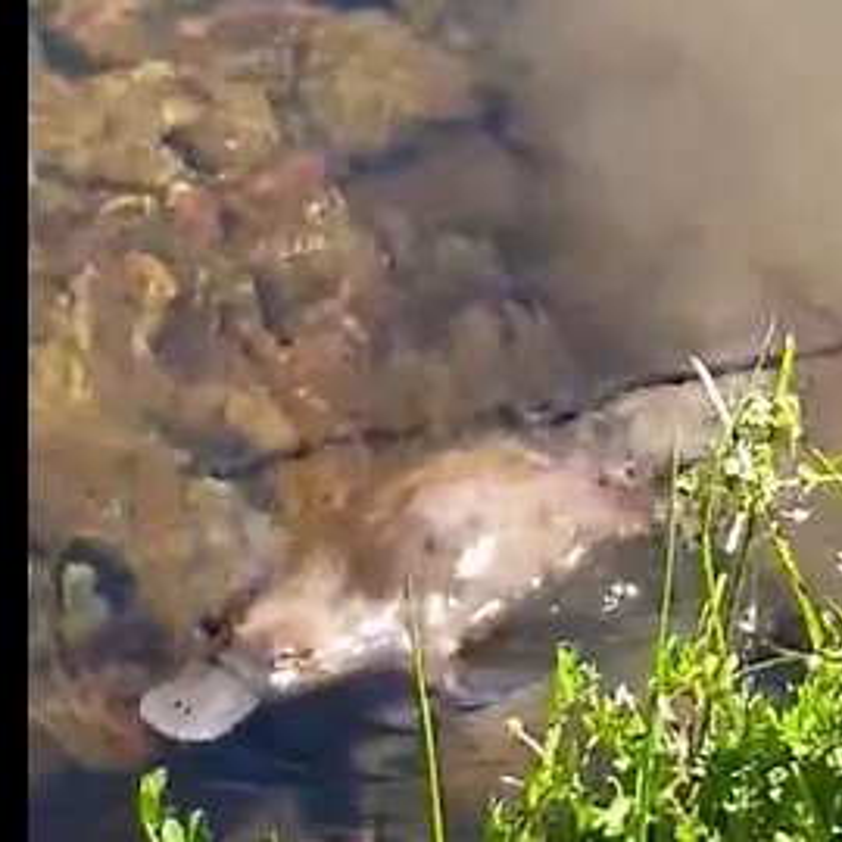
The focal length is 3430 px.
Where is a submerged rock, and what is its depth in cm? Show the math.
Location: (378, 82)
Edges: (304, 76), (472, 88)
Size in the image = √((472 - 304)² + (88 - 76)²) = 168 px
True size ≈ 12.0 cm
Depth = focal length · true size / size in the image = 3430 · 12.0 / 168 = 245.0 cm
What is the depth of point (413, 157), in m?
2.425
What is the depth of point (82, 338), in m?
2.350
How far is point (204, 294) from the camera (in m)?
2.398
